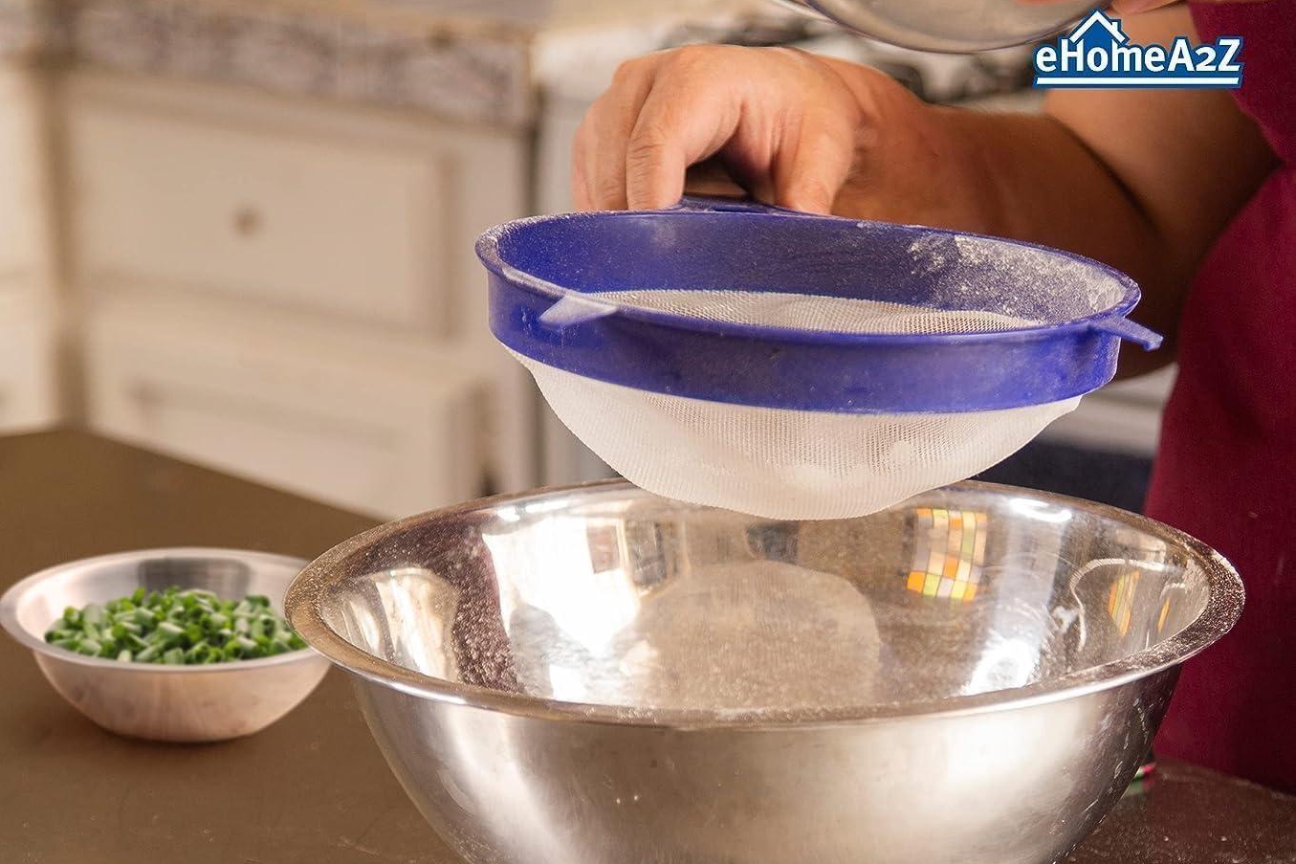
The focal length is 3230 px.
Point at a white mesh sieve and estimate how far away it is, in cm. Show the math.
Position in the image: (790, 437)
Edges: (558, 416), (1069, 408)
Apparent size = √((1069 - 558)² + (416 - 408)²) = 511 px
True size ≈ 15.5 cm
Depth = focal length × true size / apparent size = 3230 × 15.5 / 511 = 98.0 cm
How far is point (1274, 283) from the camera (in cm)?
123.9
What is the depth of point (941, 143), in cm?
127.5
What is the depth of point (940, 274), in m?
1.044
